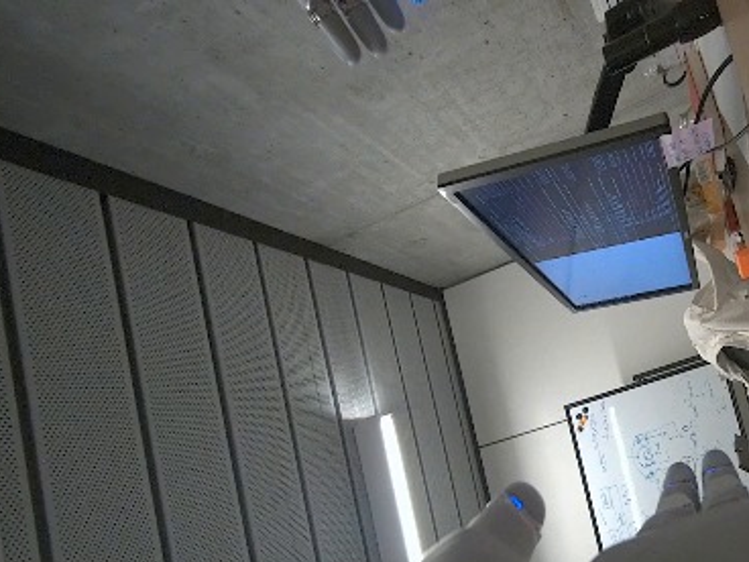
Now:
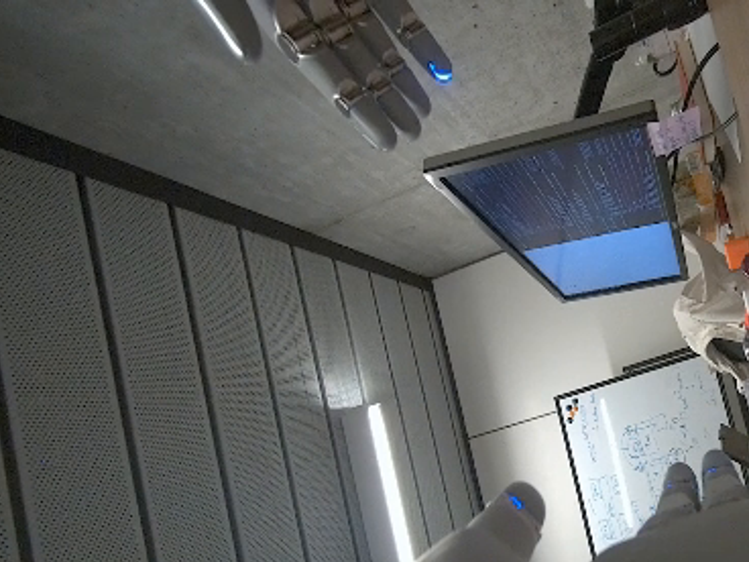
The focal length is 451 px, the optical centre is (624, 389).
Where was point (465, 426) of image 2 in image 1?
[475, 435]
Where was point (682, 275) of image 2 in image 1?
[693, 284]
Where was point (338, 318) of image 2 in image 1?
[351, 329]
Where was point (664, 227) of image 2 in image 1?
[676, 237]
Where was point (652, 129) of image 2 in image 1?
[665, 141]
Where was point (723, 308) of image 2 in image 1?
[734, 316]
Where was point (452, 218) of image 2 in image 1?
[463, 230]
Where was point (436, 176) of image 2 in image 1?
[451, 190]
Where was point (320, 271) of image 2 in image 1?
[333, 283]
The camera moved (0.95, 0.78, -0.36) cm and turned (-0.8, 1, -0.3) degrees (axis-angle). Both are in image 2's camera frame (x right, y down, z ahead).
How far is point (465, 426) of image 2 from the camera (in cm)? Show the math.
In image 1: (475, 435)
Lens distortion: small
Without the rotation = (475, 435) rotated by (0.8, -1, 0.3) degrees = (466, 428)
Shift in y = 428 − 426 = 2 px, too small to triangulate
Estimated depth ≈ 252.3 cm
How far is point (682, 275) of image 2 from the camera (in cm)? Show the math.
In image 1: (693, 284)
Lens distortion: small, but non-square pixels can throw off triangulation
Estimated depth ≈ 122.3 cm
